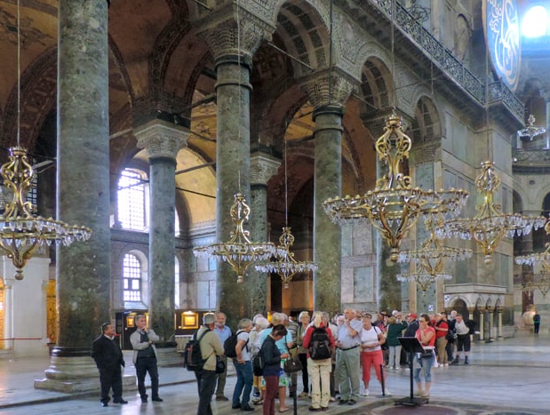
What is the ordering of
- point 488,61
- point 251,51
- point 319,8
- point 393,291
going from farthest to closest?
point 488,61 → point 393,291 → point 319,8 → point 251,51

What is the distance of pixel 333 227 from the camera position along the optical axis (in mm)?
12836

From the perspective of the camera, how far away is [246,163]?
401 inches

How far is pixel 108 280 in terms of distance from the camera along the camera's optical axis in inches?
313

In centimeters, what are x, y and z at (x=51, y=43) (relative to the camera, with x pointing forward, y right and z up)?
(1600, -600, 439)

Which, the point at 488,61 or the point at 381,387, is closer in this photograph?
the point at 381,387

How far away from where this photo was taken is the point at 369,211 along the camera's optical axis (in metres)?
8.34

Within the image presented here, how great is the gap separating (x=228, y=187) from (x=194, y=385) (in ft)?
11.0

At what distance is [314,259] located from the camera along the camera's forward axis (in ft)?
42.2

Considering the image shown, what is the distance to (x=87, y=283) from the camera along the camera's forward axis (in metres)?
7.63

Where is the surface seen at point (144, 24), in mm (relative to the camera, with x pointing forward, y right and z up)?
(13427, -2957, 4148)

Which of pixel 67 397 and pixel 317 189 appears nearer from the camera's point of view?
pixel 67 397

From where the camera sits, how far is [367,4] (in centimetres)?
1378

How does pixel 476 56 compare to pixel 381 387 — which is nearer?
pixel 381 387

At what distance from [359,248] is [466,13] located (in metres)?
9.49

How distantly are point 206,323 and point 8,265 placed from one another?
12.5 m

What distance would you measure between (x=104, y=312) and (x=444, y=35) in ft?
51.9

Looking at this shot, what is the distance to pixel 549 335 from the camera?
24184mm

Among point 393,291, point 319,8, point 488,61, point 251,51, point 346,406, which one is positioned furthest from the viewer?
point 488,61

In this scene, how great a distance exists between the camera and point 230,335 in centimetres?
755

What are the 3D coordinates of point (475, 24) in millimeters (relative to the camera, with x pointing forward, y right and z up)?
(22034, 7647, 6958)

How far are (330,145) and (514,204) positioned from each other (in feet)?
63.5

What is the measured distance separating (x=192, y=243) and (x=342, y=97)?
15.5 meters
